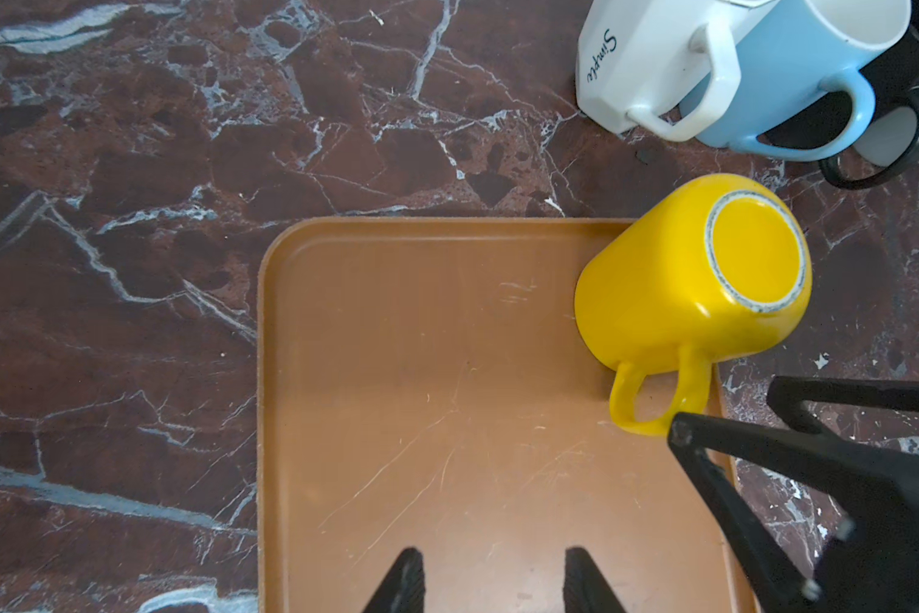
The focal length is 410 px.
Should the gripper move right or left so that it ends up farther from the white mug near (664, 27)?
left
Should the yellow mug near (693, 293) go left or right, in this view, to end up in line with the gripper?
left
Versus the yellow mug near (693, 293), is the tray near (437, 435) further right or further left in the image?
left
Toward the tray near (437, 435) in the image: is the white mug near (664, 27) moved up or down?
down
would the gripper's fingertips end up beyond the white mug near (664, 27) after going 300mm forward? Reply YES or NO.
YES
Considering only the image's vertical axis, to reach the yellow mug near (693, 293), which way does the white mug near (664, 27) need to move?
down
